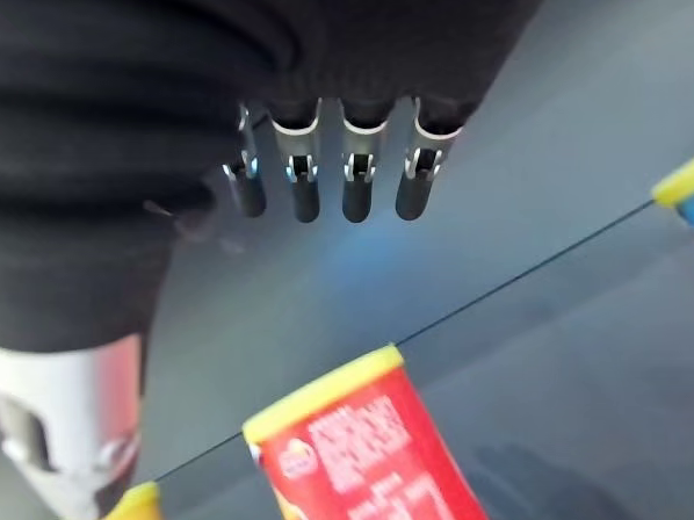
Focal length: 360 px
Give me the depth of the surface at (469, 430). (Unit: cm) 26.7
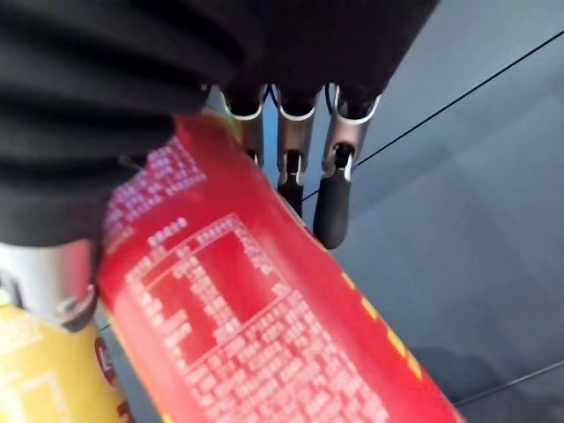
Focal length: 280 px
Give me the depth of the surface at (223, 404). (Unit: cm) 6.4
